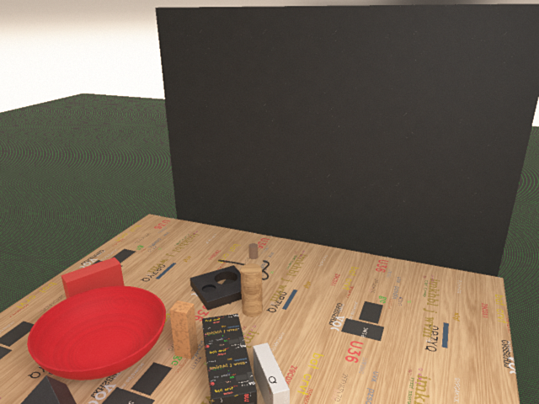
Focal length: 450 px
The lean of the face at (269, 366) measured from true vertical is 90 deg.
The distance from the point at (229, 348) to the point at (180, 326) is 78 millimetres.
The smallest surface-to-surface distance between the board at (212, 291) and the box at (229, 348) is 77 millimetres.
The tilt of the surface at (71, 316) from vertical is 37 deg.
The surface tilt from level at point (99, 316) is 39 deg.
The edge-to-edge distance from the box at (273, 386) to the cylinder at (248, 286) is 121 millimetres.
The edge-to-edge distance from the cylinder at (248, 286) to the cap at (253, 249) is 148 millimetres.
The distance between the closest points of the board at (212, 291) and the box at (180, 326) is 88 millimetres.
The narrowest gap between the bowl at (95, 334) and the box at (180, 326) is 12 millimetres.
